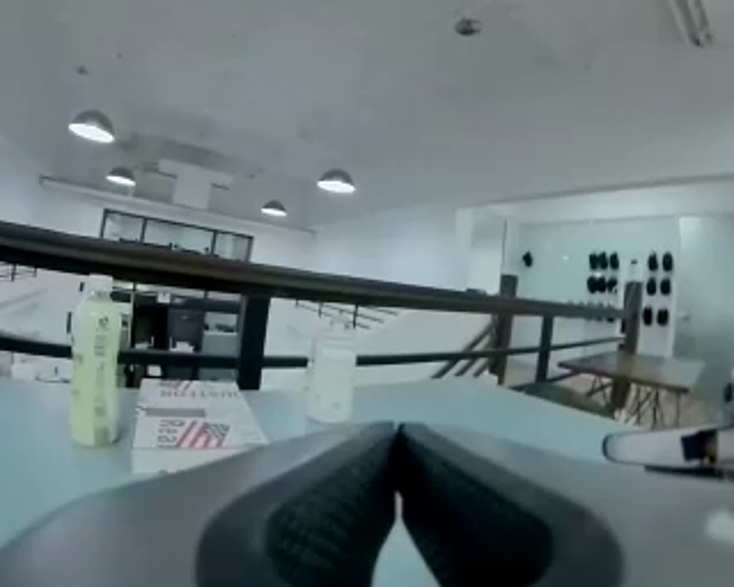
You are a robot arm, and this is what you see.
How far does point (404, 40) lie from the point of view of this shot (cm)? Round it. 314 cm.
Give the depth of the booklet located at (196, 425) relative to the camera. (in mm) 457 mm.
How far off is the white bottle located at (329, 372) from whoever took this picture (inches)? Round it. 24 in.
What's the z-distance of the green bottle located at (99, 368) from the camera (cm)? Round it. 39 cm.
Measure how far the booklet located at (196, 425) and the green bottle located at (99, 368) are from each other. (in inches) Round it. 6 in.
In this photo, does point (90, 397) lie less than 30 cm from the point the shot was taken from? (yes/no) No.
